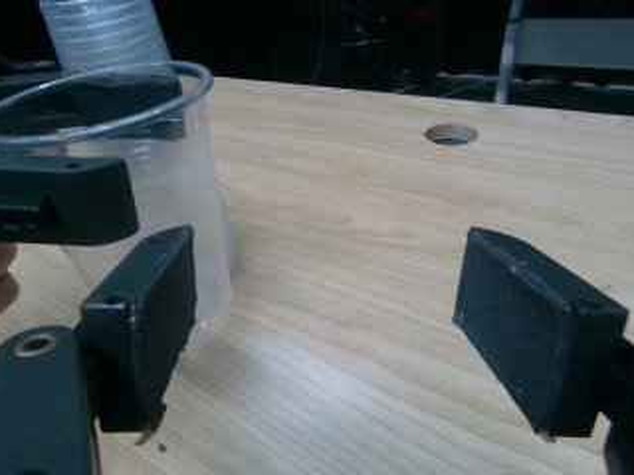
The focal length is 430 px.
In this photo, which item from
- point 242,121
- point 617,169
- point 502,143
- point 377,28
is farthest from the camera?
point 377,28

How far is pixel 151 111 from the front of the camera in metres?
0.13

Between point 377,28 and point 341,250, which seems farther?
point 377,28

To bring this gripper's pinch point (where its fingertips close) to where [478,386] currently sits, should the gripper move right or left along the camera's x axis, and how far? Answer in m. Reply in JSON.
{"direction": "right", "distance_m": 0.079}

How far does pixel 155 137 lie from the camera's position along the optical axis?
0.463 feet

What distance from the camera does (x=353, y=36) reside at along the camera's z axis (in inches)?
71.49

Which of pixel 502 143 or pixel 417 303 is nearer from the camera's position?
pixel 417 303

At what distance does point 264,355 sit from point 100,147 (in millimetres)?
153

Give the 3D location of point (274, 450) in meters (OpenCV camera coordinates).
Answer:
(-0.020, 0.100, 0.200)

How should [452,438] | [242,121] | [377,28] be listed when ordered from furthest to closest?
1. [377,28]
2. [242,121]
3. [452,438]

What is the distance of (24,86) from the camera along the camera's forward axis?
0.487 feet

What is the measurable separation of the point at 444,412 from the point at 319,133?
326 mm

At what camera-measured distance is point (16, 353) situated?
0.208 ft

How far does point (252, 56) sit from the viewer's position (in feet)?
5.32

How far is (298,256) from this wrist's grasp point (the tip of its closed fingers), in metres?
0.20

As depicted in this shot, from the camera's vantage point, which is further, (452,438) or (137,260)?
(452,438)

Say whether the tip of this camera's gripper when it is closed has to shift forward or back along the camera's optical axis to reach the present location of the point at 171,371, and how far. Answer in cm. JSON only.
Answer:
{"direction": "back", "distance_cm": 2.6}

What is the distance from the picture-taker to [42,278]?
12.27 inches

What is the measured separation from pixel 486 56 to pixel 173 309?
7.367 feet

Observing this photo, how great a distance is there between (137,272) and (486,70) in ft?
7.45

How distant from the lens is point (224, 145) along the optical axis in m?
0.46

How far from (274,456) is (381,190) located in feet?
0.76

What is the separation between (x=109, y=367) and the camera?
0.232 feet

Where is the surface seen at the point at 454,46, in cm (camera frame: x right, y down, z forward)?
(63.3, -88.6, 203.6)

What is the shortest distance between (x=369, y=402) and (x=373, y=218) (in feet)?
0.51

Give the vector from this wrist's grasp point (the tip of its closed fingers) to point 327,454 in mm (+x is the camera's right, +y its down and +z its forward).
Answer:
(5, 93, 85)

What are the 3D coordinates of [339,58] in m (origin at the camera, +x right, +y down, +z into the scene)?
(0.083, -0.678, 1.633)
